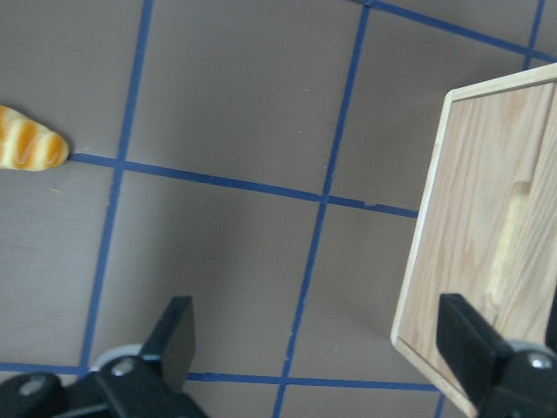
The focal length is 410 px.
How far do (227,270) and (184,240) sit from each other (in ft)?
0.20

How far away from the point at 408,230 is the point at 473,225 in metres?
0.11

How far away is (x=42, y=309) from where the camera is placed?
44.4 cm

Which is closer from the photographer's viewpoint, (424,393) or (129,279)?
(129,279)

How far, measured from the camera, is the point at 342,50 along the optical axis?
48.2 cm

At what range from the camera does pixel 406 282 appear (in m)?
0.54

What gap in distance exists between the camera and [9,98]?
411 millimetres

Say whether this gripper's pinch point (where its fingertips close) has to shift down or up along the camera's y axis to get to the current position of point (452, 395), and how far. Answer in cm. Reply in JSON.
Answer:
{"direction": "down", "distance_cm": 15.9}

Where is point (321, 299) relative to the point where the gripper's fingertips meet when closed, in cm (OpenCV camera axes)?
(3.4, 7.8, 36.0)

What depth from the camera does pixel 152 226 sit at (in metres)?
0.46

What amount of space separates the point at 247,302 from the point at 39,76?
0.33 meters

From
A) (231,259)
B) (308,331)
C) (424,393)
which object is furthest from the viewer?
(424,393)

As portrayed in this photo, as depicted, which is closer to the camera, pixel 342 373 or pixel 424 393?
pixel 342 373

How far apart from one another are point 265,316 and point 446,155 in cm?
29.9

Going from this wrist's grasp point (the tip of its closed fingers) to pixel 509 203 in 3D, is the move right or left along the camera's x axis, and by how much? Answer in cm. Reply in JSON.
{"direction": "right", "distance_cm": 20.5}

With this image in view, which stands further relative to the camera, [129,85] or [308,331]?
[308,331]

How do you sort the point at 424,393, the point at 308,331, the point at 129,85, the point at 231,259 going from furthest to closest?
the point at 424,393 → the point at 308,331 → the point at 231,259 → the point at 129,85

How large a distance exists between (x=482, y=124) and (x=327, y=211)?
0.20 m

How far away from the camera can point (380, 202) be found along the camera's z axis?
519 millimetres

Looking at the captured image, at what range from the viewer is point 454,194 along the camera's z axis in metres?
0.47

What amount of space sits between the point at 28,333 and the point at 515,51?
2.243 ft

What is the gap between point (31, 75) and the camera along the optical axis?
41.2 cm

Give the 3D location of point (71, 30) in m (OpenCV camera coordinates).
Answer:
(-0.219, -0.182, 0.415)

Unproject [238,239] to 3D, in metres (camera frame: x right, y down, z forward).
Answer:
(-0.057, 0.038, 0.484)

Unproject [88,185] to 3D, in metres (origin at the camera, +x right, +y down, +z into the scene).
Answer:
(-0.213, -0.023, 0.438)

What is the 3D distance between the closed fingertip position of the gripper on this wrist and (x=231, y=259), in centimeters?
33.5

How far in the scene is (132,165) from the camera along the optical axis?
1.465 feet
